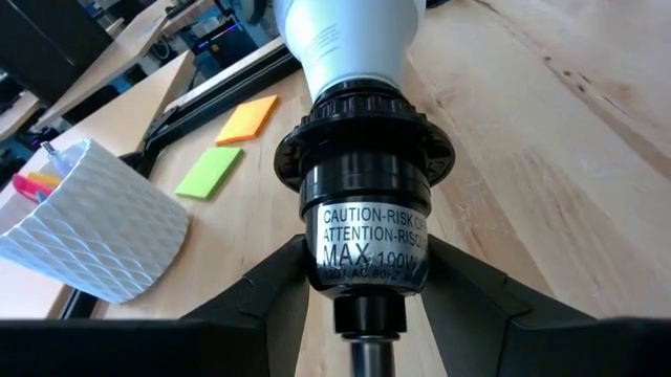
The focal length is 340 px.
Prompt: After releasing the white lattice cup near (99, 237), which way in the camera image should the wrist move to get to the green note near (206, 176), left or right?
1: right 2: left
Response: 1

Prompt: After swapping the white lattice cup near (99, 237) with the green note near (206, 176), is the white lattice cup near (99, 237) on the right or left side of the green note near (206, 176), as seen by the camera?
1: left 2: right
Response: 2

